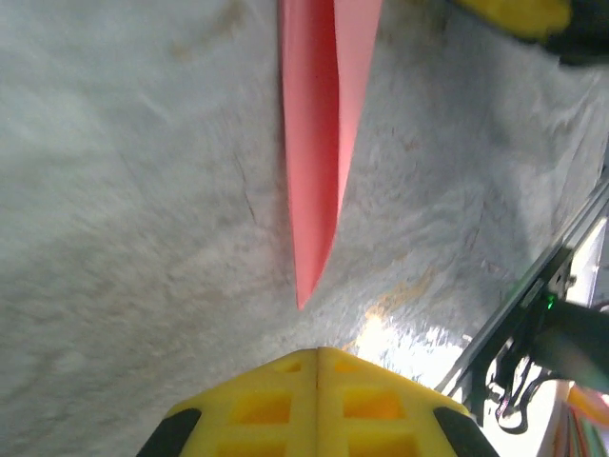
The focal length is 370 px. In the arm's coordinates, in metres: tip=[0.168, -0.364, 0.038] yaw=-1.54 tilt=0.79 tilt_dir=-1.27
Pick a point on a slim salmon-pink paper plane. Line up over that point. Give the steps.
Slim salmon-pink paper plane: at (328, 35)
Spot straight below the gripper: (252, 330)
Offset right in the image ≈ 0.020 m
Offset up in the image ≈ 0.081 m
Image right, in the arm's axes = (cos(yaw), sin(yaw)) = (cos(-1.54), sin(-1.54)) = (0.031, -1.000)
Image up, in the arm's axes = (-sin(yaw), cos(yaw)) = (1.000, 0.031)
Move = offset right × image right + offset up × image up = 0.020 × (0.031, -1.000) + 0.081 × (1.000, 0.031) = (0.082, -0.017) m
Target = tip + move = (0.168, -0.364) + (0.082, -0.017) = (0.250, -0.381) m
Distance to move = √(0.082² + (-0.017)²) = 0.084 m
Already lined up (within 0.02 m)? 0.084 ≥ 0.02, so no
